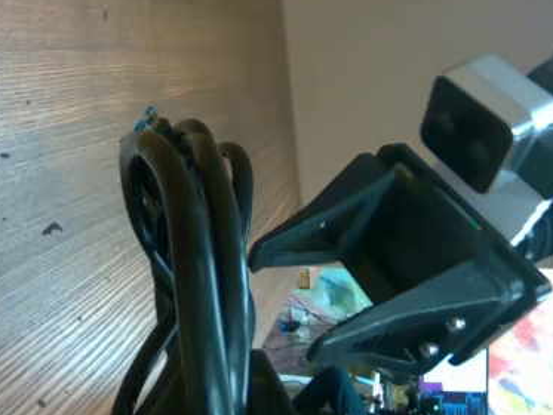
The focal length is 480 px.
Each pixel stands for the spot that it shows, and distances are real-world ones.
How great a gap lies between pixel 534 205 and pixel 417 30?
0.696 m

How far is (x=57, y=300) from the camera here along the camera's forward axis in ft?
1.076

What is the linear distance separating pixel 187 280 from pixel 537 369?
9.633 ft

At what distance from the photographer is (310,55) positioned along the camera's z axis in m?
0.894

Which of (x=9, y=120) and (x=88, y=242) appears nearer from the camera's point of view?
(x=9, y=120)

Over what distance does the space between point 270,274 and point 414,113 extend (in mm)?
385

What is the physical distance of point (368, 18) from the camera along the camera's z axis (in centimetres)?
84.9

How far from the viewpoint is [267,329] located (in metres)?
0.778

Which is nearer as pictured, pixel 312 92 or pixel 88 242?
pixel 88 242

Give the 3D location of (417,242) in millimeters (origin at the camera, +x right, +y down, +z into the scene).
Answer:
(67, 17, 239)

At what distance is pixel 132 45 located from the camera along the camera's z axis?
418 millimetres

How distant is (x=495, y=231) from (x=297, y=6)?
749 mm

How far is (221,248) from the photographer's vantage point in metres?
0.075

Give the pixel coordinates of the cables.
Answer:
(197, 243)

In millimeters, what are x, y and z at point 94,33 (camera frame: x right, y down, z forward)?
(-145, -138, 366)

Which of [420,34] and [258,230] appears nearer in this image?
[258,230]

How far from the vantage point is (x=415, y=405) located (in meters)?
2.238

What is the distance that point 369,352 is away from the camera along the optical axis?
0.688ft
